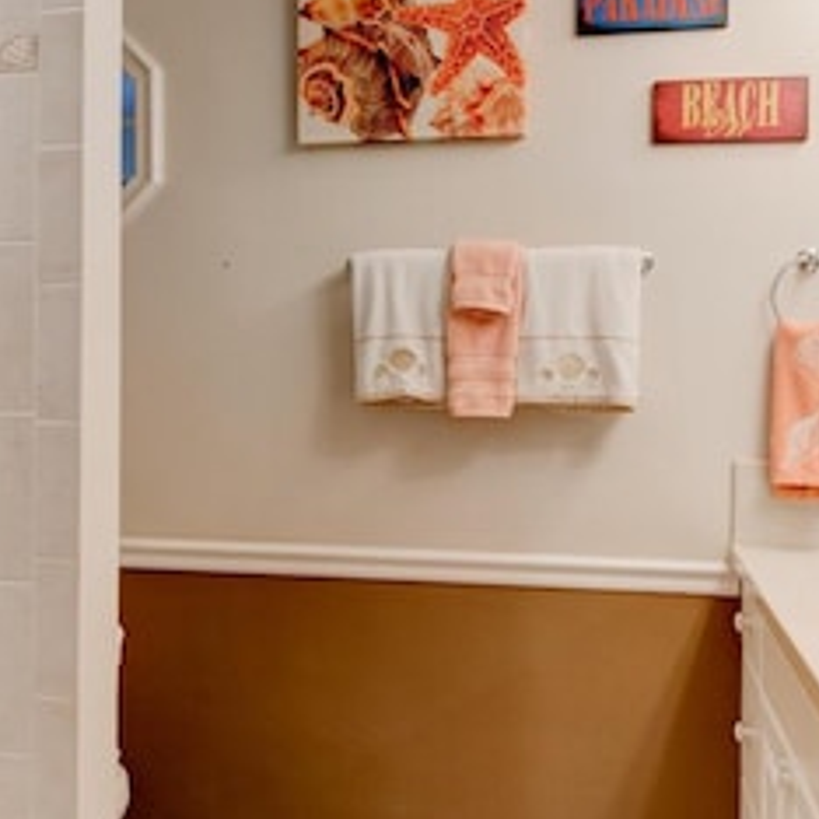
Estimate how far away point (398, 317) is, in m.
2.104
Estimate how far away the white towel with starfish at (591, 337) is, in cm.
204.5
